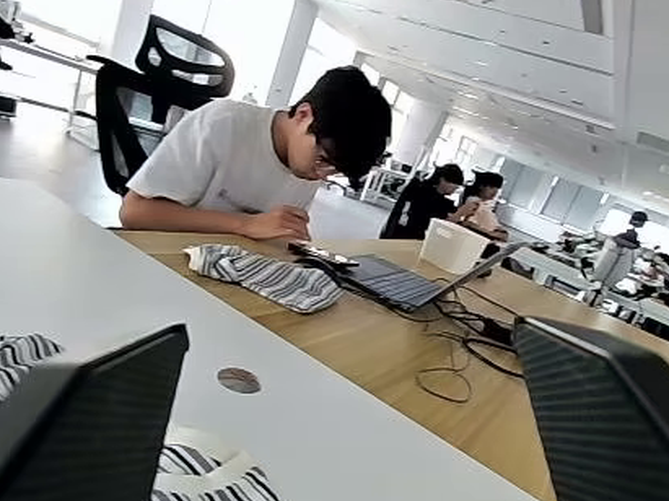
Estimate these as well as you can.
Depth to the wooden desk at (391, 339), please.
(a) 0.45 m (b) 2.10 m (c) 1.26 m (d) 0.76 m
(d)
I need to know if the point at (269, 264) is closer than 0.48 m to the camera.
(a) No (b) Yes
(a)
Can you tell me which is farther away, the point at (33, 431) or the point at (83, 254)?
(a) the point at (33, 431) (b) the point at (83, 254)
(b)
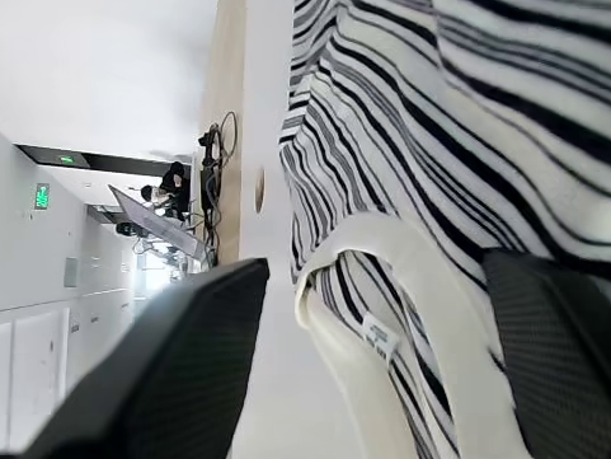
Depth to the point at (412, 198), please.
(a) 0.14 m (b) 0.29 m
(a)
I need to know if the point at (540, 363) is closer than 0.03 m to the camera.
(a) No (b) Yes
(a)
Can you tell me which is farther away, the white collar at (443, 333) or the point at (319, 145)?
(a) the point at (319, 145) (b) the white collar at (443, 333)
(a)
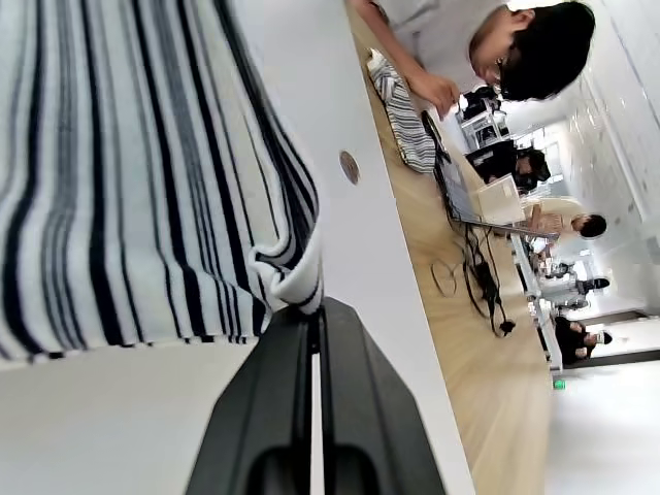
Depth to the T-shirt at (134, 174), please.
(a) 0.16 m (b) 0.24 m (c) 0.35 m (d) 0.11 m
(a)
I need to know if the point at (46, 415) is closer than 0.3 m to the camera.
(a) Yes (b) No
(a)
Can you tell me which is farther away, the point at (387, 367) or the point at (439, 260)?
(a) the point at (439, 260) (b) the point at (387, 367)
(a)
